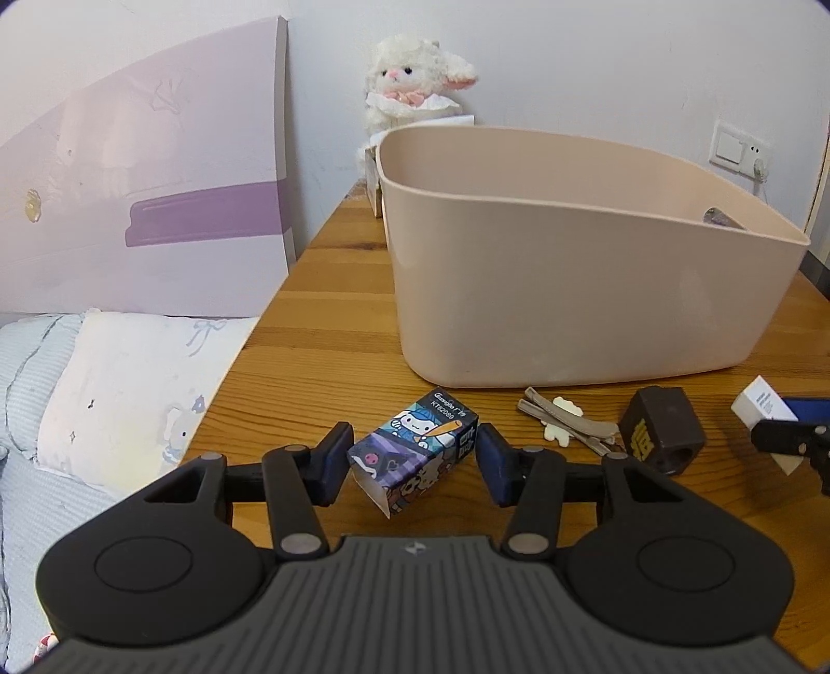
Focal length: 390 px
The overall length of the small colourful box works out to two inches.
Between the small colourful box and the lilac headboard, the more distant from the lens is the lilac headboard.
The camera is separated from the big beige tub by six inches.
